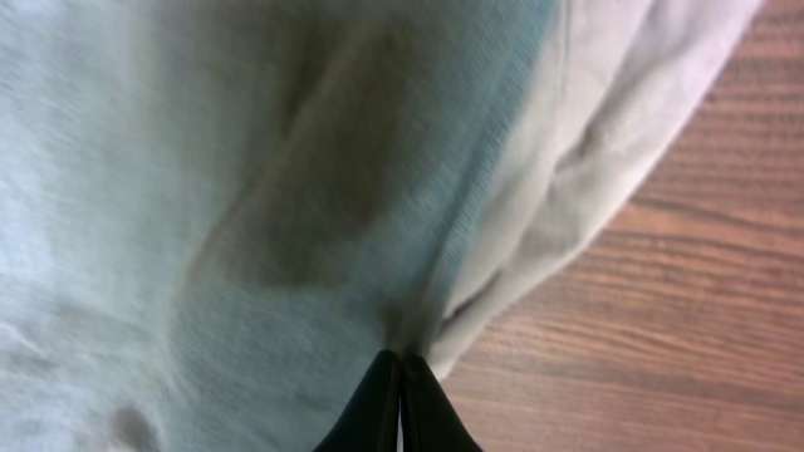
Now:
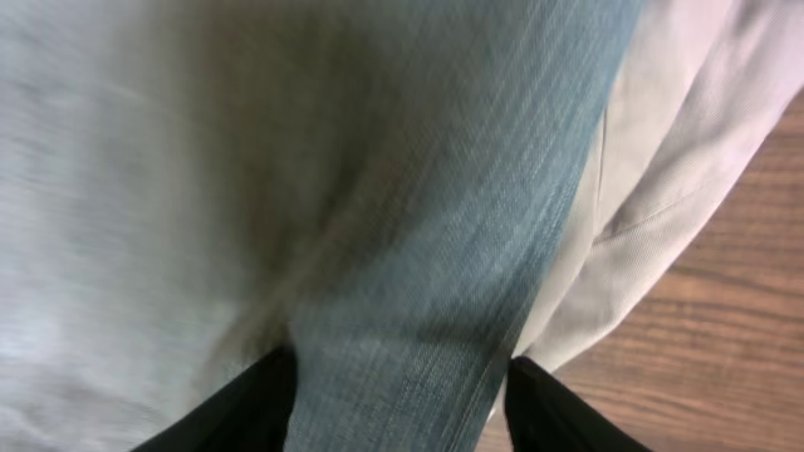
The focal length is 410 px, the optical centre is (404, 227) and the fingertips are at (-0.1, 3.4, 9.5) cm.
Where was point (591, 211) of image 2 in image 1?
[554, 129]
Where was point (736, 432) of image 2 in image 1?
[708, 366]
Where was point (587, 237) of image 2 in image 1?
[550, 156]
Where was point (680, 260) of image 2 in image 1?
[648, 187]
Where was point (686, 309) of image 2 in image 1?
[659, 243]
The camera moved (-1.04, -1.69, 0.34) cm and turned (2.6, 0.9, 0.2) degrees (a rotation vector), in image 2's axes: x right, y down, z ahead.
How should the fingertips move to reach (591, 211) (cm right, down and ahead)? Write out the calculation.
Match in image 1: (554, 129)
Lens distortion: small
Corrected for the turn = (554, 129) rotated by (-2.6, -0.9, -0.2) degrees = (545, 148)
Disparity in y = 148 - 211 = -63 px
Pixels from centre = 148 - 227 = -79 px
Depth = (focal length × move down - pixels from centre × move ahead) / disparity = (410 × (-1.69) - (-79) × 0.34) / (-63) = (-692.9 - (-26.86)) / (-63) = -666.04 / (-63) = 10.6 cm
Right of the camera = (x - centre x) × depth / focal length = (591 - 404) × 10.6 / 410 = 4.8 cm
Down from the camera = (y - centre y) × depth / focal length = (211 - 227) × 10.6 / 410 = -0.4 cm
From the fingertips = (right, down, depth) - fingertips = (4.8, -0.4, 10.6) - (-0.1, 3.4, 9.5) = (4.9, -3.8, 1.1) cm
If I closed now, would that point be between the fingertips? no
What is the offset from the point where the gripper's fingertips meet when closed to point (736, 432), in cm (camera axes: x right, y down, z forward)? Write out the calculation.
Match in image 1: (708, 366)
Lens distortion: small
Corrected for the turn = (708, 366) rotated by (-2.6, -0.9, -0.2) degrees = (704, 384)
Disparity in y = 384 - 432 = -48 px
Pixels from centre = 384 - 227 = 157 px
Depth = (focal length × move down - pixels from centre × move ahead) / disparity = (410 × (-1.69) - 157 × 0.34) / (-48) = (-692.9 - 53.38) / (-48) = -746.28 / (-48) = 15.5 cm
Right of the camera ≈ 12.8 cm
Down from the camera ≈ 7.9 cm
From the fingertips = (right, down, depth) - fingertips = (12.8, 7.9, 15.5) - (-0.1, 3.4, 9.5) = (12.9, 4.5, 6.0) cm
If I closed now, would that point be between the fingertips? no
